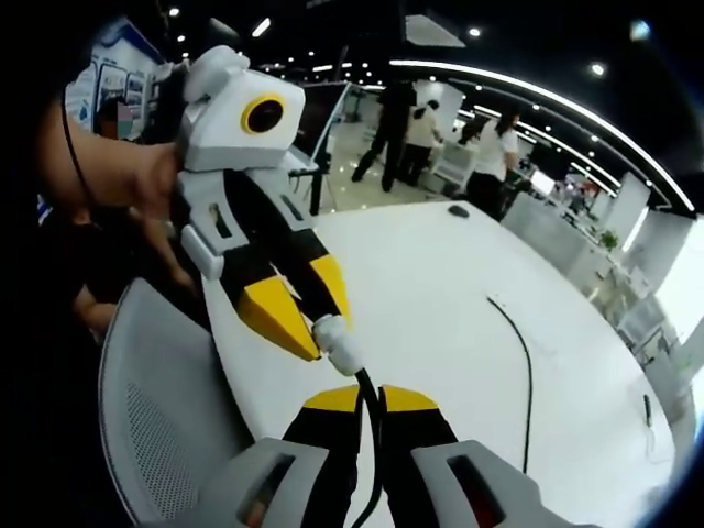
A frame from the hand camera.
Q: Could you estimate how far the gland at [340, 340] is from the camera in centimetres?
A: 11.2
Q: whether point [235, 237] is farther from the viewer than point [510, 316]
(Y/N)
A: N
Q: what is distance of point [309, 149] to the camera
(in centimetres)
A: 52.6
Q: Of point [356, 261] and point [242, 172], which has the smaller depth?
A: point [242, 172]
Q: Guess how far point [411, 408] is from the lens. (in centimetres)
A: 7.8
Q: 40 cm — is point [310, 371] closer than that to the camera? (Y/N)
A: Y
